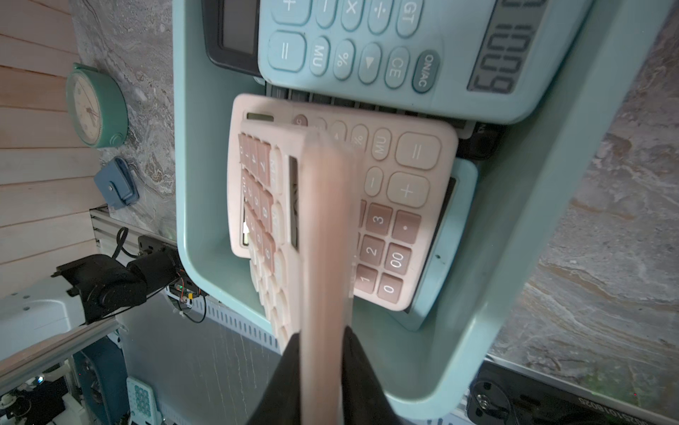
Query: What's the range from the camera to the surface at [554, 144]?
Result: 88 millimeters
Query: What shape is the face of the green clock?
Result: Round
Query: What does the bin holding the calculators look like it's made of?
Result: Plastic
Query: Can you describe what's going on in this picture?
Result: A gripper is holding a pale pink calculator above a light teal bin that contains more calculators, including pink and blue ones. The bin is on a marbled grey-brown surface, with a green clock and a small dark blue item off to the side. Part of a robot arm and some wiring show at the lower left, near pale wooden planks.
